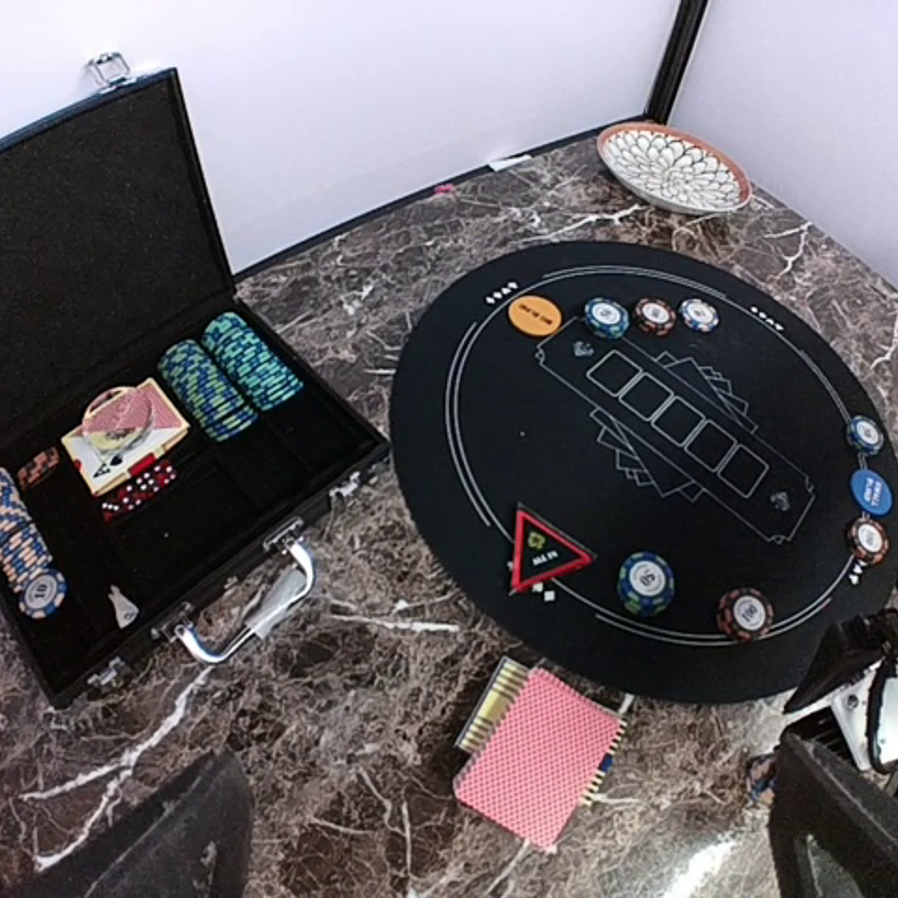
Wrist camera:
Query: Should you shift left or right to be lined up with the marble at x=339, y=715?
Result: Left.
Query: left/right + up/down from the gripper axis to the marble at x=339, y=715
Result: Left 102 mm, then down 216 mm.
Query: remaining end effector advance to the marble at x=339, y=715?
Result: Roughly 210 mm.
